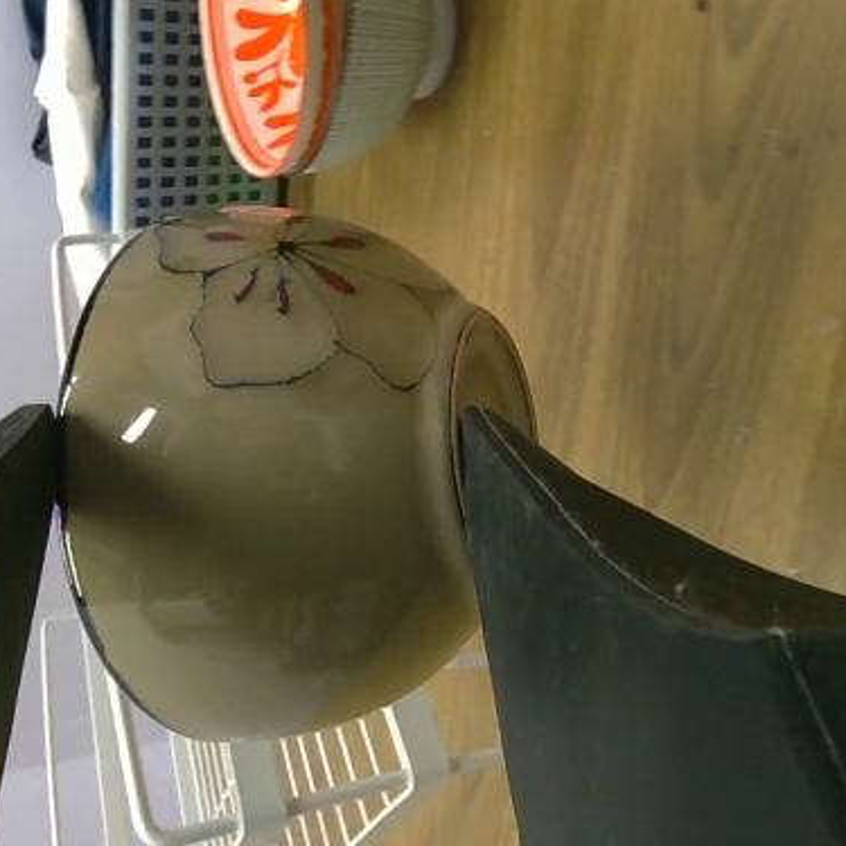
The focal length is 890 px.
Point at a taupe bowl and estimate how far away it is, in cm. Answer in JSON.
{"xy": [271, 377], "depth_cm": 14.3}
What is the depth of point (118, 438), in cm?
14.3
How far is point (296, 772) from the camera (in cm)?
54.0
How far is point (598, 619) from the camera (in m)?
0.075
